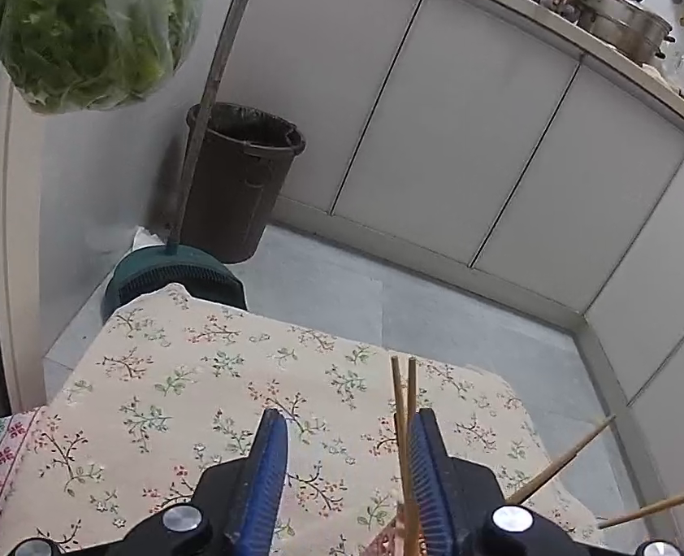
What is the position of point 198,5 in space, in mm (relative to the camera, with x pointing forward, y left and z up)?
(191, 63, 121)

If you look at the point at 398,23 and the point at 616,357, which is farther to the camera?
the point at 616,357

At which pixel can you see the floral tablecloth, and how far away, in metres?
(192, 421), 0.421 metres

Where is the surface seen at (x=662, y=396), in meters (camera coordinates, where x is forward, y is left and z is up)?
(0.960, -0.740, -0.265)

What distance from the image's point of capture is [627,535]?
32.21 inches

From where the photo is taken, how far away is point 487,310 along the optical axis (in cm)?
136.4

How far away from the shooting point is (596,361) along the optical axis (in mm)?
1263

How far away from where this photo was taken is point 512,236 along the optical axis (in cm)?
128.5

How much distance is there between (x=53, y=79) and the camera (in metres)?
0.165

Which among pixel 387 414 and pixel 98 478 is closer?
pixel 98 478

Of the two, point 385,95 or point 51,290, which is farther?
point 385,95

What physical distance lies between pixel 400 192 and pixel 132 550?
1223 millimetres

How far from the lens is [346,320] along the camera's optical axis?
1.107 m

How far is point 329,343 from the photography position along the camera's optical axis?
1.863 ft

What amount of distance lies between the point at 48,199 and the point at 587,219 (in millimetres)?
1242

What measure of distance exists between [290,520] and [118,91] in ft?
1.117

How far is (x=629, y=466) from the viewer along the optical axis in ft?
3.306

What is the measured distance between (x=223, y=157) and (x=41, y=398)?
0.612 meters

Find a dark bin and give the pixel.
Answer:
(241, 177)
